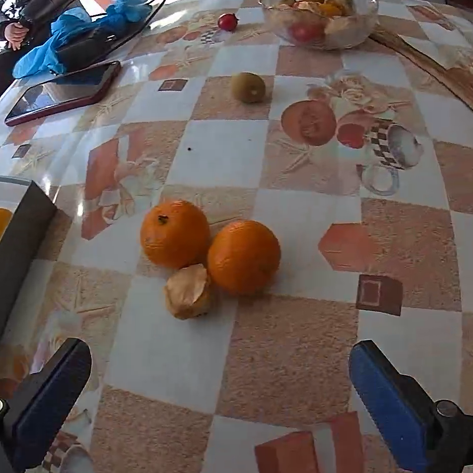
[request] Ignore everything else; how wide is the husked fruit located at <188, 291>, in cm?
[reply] I'd say 2.4 centimeters.
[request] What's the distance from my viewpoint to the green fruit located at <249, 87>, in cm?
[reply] Looks like 21.0 centimeters.
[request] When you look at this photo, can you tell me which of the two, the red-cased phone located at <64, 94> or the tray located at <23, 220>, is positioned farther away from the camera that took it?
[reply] The red-cased phone, by depth.
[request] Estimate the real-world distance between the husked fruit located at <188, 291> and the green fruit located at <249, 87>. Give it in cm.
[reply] It's about 16.1 centimeters.
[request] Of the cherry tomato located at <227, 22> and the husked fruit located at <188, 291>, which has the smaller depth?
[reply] Pretty sure it's the husked fruit.
